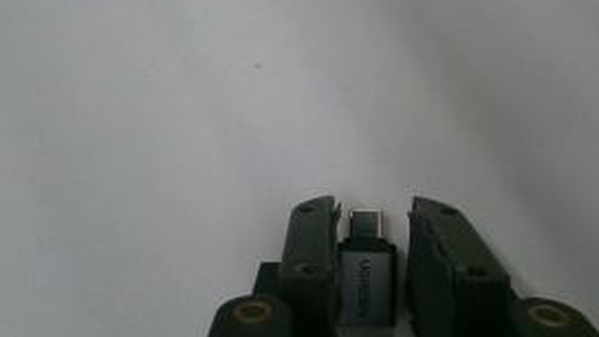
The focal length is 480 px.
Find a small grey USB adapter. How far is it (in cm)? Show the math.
Pixel: (366, 249)
Edges: (366, 210), (366, 324)
Span in pixels = 324 - 210 = 114 px
True span ~ 2.3 cm
Depth = focal length * true span / span in pixels = 480 * 2.3 / 114 = 9.7 cm
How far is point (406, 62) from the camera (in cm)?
12.7
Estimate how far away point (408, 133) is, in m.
0.122
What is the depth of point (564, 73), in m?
0.123
